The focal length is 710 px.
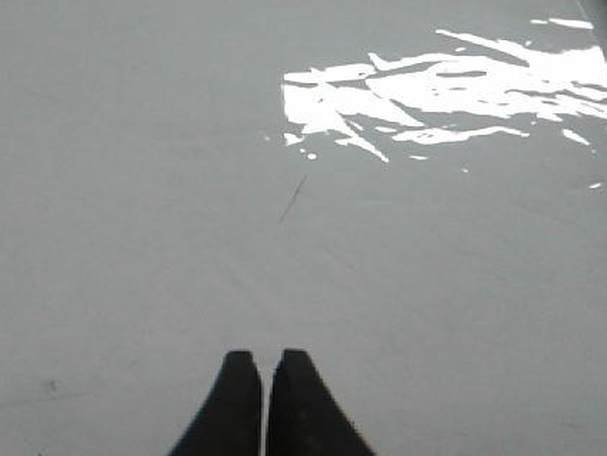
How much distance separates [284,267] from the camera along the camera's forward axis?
0.205 m

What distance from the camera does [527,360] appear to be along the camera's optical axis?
198 millimetres

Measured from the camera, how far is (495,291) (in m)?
0.204

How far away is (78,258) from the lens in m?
0.204

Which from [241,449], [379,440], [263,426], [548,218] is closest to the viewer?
[241,449]

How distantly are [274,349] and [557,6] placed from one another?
0.143 metres

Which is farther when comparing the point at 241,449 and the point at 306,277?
the point at 306,277

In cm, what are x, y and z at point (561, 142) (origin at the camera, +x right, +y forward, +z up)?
(7.8, 21.8, 2.6)

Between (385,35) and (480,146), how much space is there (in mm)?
48

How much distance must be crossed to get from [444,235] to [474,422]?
0.170 feet

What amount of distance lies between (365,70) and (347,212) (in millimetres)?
48

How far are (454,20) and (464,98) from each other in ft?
0.092

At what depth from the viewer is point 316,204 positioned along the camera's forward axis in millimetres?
211

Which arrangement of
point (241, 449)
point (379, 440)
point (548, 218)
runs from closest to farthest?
1. point (241, 449)
2. point (379, 440)
3. point (548, 218)

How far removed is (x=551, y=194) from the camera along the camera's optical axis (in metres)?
0.213

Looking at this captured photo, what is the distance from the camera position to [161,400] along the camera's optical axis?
0.193 meters

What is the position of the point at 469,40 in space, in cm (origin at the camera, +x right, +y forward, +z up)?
(5.3, 22.9, 6.0)

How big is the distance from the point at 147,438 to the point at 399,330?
7.4cm

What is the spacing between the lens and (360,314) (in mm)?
201

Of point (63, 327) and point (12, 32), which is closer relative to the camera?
point (63, 327)

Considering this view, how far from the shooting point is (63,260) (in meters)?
0.203

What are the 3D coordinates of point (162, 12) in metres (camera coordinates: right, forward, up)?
(-0.046, 0.229, 0.071)

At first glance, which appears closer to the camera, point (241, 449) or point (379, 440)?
point (241, 449)
